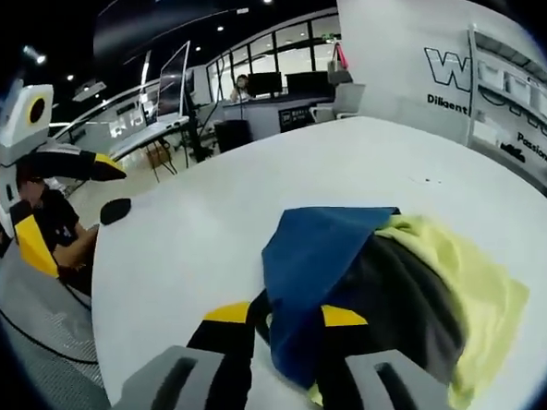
Need depth of the point at (226, 162) from the camera. Give it in cm. Just the number. 47.0
How far away does the point at (318, 113) sit from the point where this was shot in cm? Just the number. 204.3
Looking at this photo, would you say the point at (402, 136) is nearer to the camera than the point at (369, 102)? Answer yes or no. Yes
What's the range from the camera to the point at (366, 134) in cm? Just the number. 57.3
which is deeper the point at (435, 136) or the point at (144, 204) point at (435, 136)
